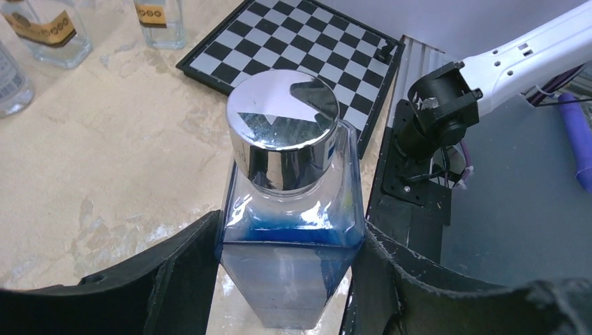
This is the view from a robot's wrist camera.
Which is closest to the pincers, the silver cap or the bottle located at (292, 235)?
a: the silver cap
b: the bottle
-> b
